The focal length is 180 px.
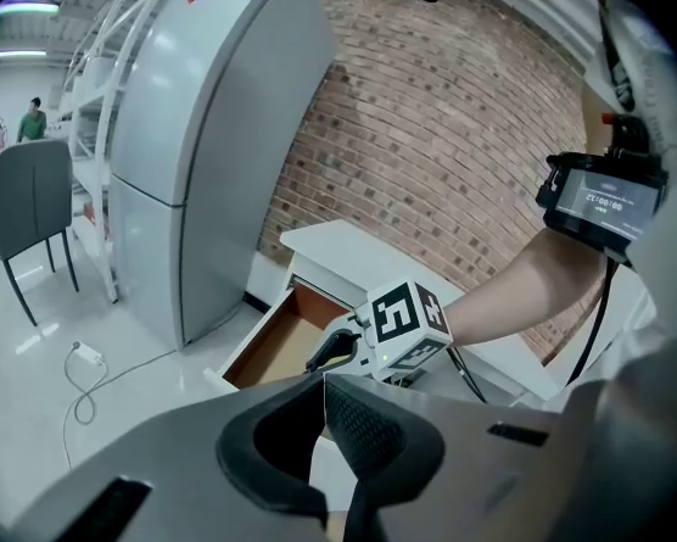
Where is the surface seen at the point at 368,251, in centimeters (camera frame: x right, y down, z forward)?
(9.7, -6.4, 59.6)

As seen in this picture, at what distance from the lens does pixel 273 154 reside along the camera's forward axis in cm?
69.6

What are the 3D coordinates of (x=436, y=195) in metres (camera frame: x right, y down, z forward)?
(0.464, -0.359, 0.798)

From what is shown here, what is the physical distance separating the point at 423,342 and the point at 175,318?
0.83m

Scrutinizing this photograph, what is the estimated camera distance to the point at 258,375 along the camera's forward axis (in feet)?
1.20

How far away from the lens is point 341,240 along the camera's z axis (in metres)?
0.55

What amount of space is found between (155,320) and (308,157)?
1.07 m

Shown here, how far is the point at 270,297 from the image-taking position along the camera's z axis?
44.42 inches

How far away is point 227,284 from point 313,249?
0.73m

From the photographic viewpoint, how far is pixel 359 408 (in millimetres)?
66

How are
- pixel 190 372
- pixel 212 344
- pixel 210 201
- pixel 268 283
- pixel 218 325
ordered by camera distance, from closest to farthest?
pixel 210 201 → pixel 190 372 → pixel 212 344 → pixel 218 325 → pixel 268 283

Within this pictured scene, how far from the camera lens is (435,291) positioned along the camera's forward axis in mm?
615

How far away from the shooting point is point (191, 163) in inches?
14.49

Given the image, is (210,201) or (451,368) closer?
(210,201)

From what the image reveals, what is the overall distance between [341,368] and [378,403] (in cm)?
18.3

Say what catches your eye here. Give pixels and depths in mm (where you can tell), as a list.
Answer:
- brick wall (447,144): 711 mm
- tall grey cabinet (203,132): 347 mm
- shiny floor (9,375)
- grey chair (33,199)

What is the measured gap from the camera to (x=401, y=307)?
0.18 m

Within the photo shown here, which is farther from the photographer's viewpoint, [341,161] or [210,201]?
[341,161]
